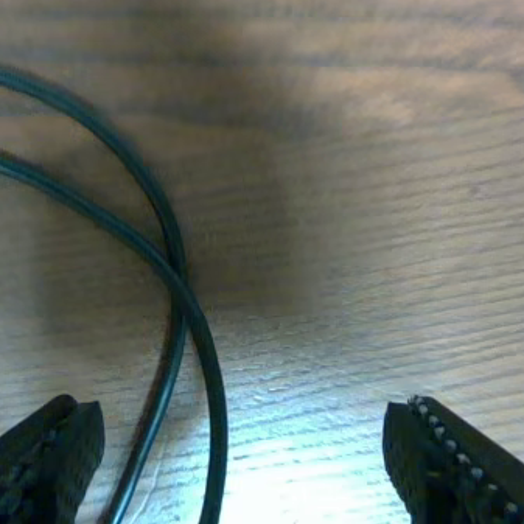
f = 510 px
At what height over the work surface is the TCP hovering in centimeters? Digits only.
5.0
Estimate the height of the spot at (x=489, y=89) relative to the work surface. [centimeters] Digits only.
0.0
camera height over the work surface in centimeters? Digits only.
14.6
